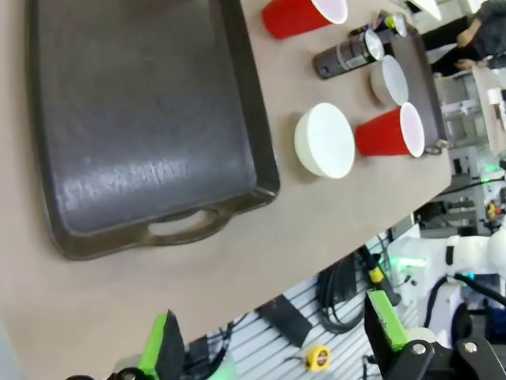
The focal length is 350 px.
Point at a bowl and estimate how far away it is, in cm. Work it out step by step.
Location: (323, 131)
Opposite edges: (324, 103), (324, 177)
Span in the image = 177 - 103 = 74 px
Actual span ≈ 11.1 cm
Distance = focal length × actual span / span in the image = 350 × 11.1 / 74 = 52.5 cm
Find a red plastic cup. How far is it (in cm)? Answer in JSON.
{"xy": [310, 4], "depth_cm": 43.2}
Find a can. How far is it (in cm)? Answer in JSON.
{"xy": [361, 50], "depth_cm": 50.2}
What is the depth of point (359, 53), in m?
0.508
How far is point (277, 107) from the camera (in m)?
0.501
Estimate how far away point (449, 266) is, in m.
0.872
